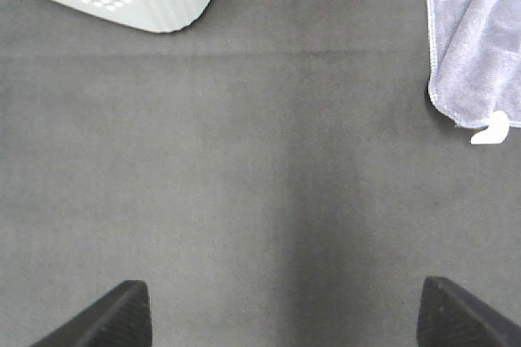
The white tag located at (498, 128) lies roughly 0.27 m from the fingertips.
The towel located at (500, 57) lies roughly 0.33 m from the fingertips.
